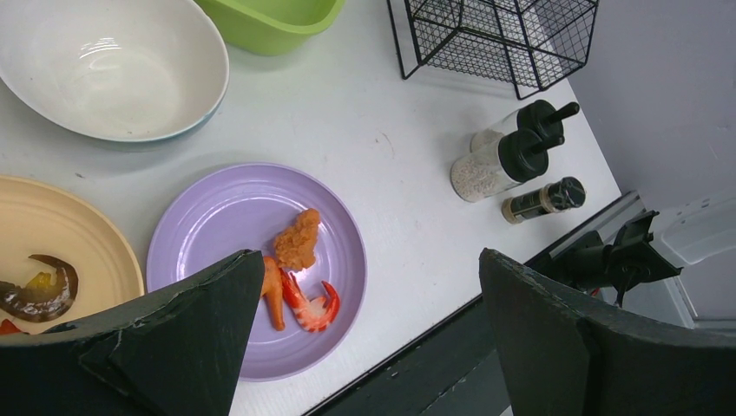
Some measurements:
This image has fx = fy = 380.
During a left-to-right gripper sweep in the camera's view, is the jar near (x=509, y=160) reached after or before the gripper's present spot? After
If an ultrasonic sensor beside the lens pinged both, which echo would return last: the dark shrimp or the black cap near (x=540, y=117)? The black cap
To reach the dark shrimp starting at the jar, which would be the wrong way to move in the image, right or left? Right
A person stands across from the camera looking straight at it. To that person, is the dark shrimp on the left or right side of the black cap near (x=540, y=117)? Right
Which half of the photo would you search to find the part of the purple plate near (x=228, y=216), left or right? Left
